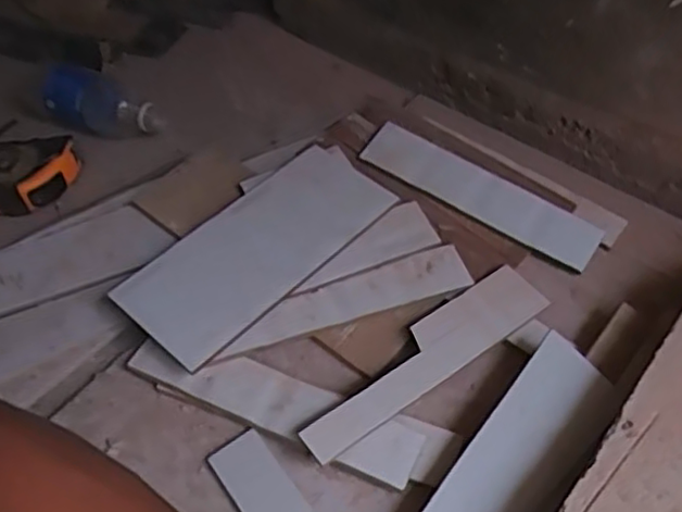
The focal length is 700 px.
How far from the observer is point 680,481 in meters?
0.449

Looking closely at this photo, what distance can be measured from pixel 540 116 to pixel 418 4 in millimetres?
175

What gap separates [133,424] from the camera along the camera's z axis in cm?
57.2

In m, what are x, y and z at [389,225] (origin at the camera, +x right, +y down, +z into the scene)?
(0.045, -0.028, 0.643)

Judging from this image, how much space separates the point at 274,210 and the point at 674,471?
0.385 m

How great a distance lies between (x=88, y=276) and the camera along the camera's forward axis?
649 mm

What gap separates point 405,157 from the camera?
70.6 cm

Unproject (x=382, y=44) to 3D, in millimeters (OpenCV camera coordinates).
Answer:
(49, -246, 813)

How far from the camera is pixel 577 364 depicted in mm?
548

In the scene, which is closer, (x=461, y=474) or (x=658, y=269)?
(x=461, y=474)

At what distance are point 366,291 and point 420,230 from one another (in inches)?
3.24

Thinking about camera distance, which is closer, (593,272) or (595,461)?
(595,461)

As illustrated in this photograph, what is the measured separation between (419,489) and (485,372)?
11.4 cm

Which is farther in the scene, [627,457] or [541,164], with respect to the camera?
[541,164]

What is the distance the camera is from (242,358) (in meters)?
0.587

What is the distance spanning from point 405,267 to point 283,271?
0.356ft

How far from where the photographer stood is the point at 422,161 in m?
0.699

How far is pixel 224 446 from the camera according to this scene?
1.818ft

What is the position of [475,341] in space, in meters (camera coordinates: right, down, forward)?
(0.112, 0.072, 0.583)

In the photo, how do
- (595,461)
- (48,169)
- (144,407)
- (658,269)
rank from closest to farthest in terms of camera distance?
(595,461)
(144,407)
(658,269)
(48,169)

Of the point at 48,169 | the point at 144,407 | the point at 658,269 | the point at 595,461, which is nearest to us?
the point at 595,461

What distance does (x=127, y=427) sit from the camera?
57.0 centimetres

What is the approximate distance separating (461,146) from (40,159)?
1.399ft
